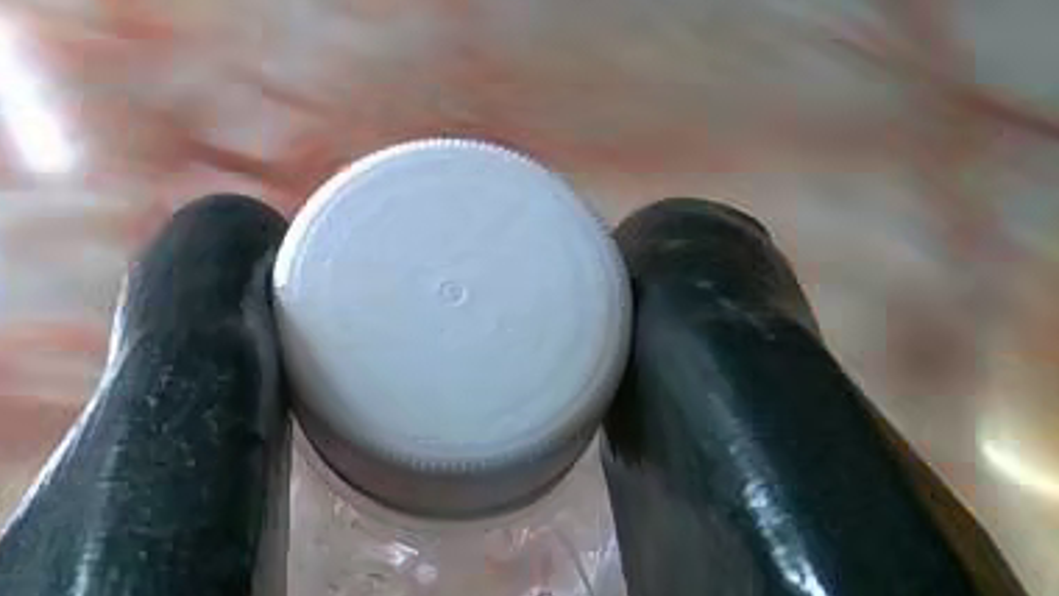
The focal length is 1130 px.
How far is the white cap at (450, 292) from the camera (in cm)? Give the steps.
True size ≈ 3.1 cm
Opposite edges: (424, 143), (489, 511)
Size in the image = √((489 − 424)² + (511 − 143)²) = 374 px
Distance = focal length × true size / size in the image = 1130 × 3.1 / 374 = 9.4 cm
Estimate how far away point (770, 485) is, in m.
0.07
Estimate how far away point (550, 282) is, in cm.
9.0
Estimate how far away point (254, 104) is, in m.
0.37
